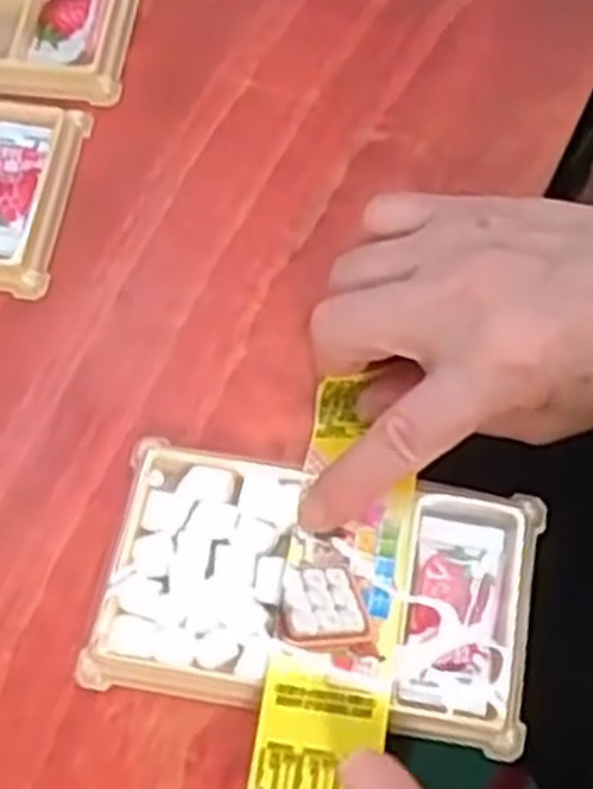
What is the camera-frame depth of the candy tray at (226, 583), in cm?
32.2
